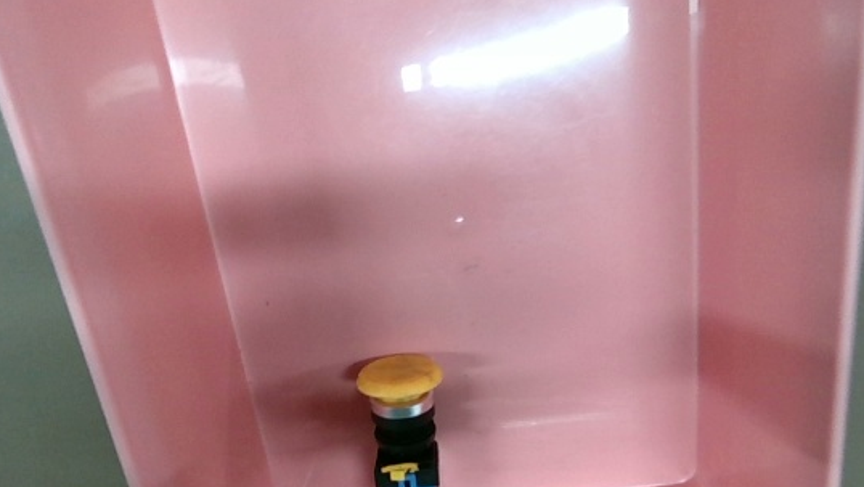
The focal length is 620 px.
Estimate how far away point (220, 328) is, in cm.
28.0
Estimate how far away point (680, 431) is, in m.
0.314
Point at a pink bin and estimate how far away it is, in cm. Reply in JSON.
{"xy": [562, 167], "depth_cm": 27.0}
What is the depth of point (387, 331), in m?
0.295
